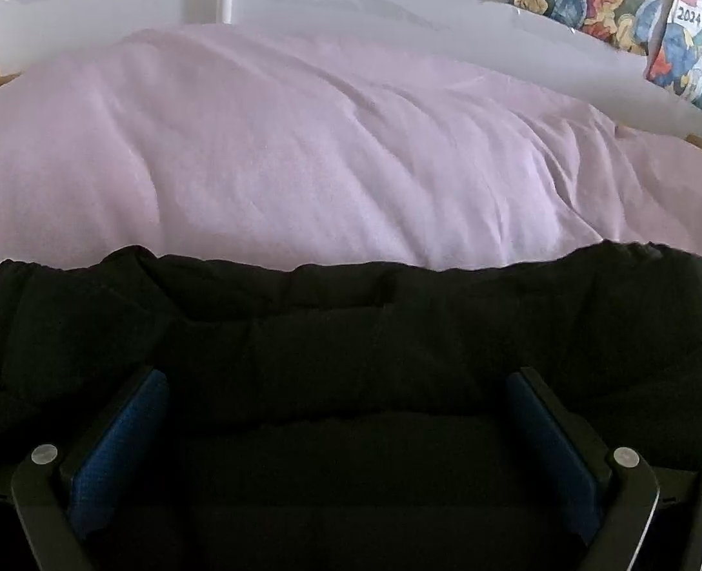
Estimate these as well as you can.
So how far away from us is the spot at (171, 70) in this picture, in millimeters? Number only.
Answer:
192
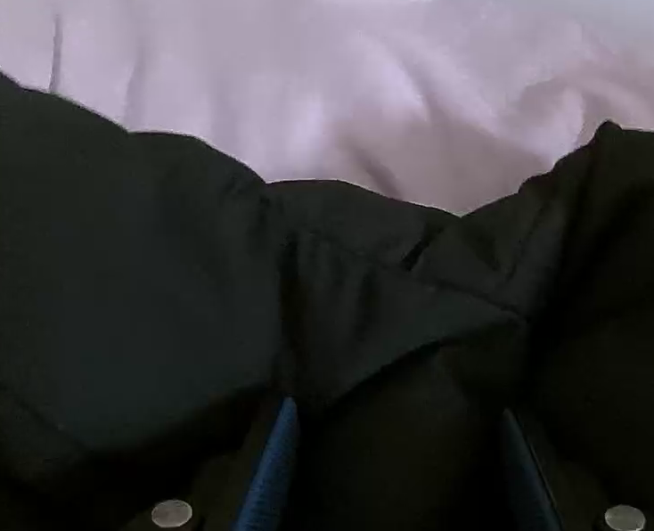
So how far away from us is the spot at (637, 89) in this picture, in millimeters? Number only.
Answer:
187
